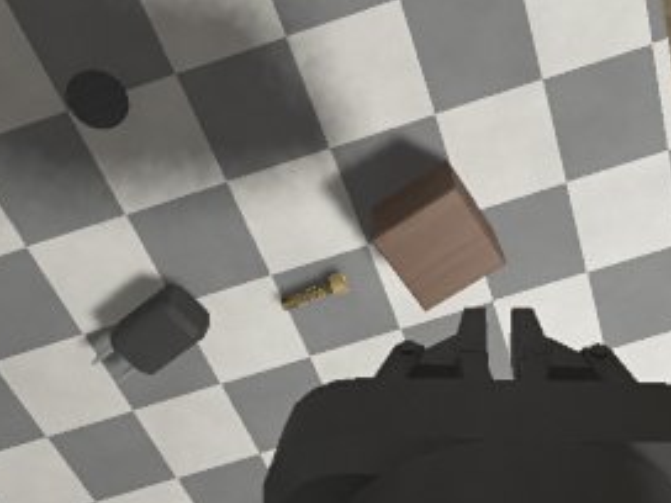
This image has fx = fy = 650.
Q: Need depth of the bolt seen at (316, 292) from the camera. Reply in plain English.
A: The bolt seen at (316, 292) sits about 0.287 meters away.
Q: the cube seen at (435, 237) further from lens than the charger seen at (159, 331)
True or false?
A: false
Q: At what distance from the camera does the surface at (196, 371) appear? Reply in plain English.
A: Roughly 0.315 meters.
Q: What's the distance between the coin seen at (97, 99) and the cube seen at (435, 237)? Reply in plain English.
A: Around 0.138 meters, point to point.
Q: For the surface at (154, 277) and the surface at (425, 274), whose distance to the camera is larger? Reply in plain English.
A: Probably the surface at (154, 277).
